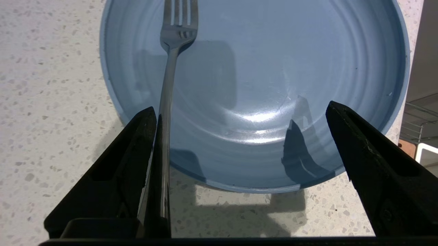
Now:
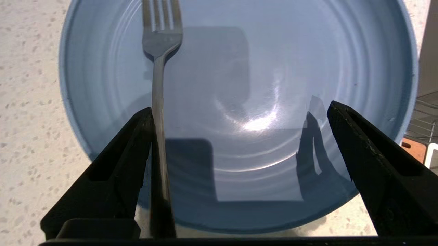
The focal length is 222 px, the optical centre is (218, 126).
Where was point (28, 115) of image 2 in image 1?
[68, 91]
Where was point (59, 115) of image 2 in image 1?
[96, 92]
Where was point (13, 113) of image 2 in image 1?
[54, 88]
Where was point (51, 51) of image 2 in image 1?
[89, 34]
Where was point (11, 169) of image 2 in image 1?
[52, 140]
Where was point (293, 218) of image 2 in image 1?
[315, 178]
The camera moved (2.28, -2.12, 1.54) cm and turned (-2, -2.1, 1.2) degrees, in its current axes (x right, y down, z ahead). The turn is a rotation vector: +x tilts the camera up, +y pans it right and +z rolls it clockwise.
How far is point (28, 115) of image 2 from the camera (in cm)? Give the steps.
Same point in image 1: (68, 91)
Lens distortion: small
Without the rotation = (68, 91) rotated by (2, 2.1, -1.2) degrees = (78, 87)
Shift in x = 78 − 28 = 50 px
Pixels from centre = 78 − 218 = -140 px
Depth = (focal length × move right − pixels from centre × move ahead) / shift = (222 × 2.28 − (-140) × 1.54) / 50 = (506.16 − (-215.6)) / 50 = 721.76 / 50 = 14.4 cm
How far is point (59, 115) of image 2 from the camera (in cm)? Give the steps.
Same point in image 1: (96, 92)
Lens distortion: small
Without the rotation = (96, 92) rotated by (2, 2.1, -1.2) degrees = (105, 87)
Shift in x = 105 − 59 = 46 px
Pixels from centre = 105 − 218 = -113 px
Depth = (focal length × move right − pixels from centre × move ahead) / shift = (222 × 2.28 − (-113) × 1.54) / 46 = (506.16 − (-174.02)) / 46 = 680.18 / 46 = 14.8 cm
